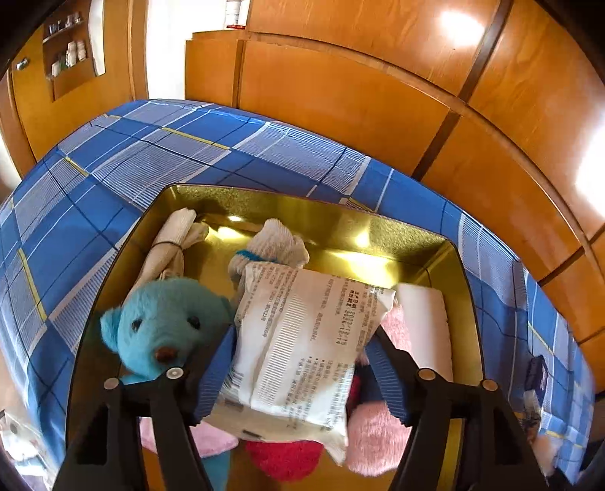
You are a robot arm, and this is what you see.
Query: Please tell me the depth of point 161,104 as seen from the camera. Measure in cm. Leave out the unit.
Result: 38.2
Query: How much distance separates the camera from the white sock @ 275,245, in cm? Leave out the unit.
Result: 14.4
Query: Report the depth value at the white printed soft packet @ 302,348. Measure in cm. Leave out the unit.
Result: 9.7
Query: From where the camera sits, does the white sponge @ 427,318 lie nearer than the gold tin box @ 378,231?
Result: Yes
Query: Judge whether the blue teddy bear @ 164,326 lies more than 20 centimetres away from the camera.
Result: No
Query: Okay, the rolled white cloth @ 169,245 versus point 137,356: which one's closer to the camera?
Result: point 137,356
